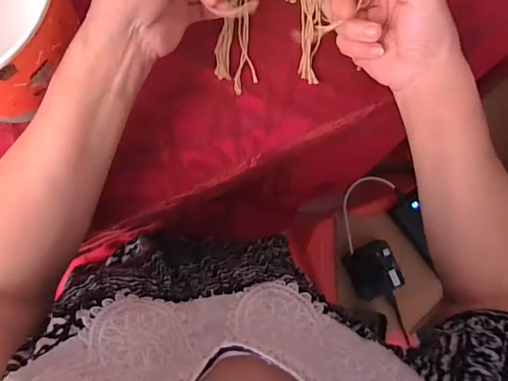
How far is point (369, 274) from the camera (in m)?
0.658
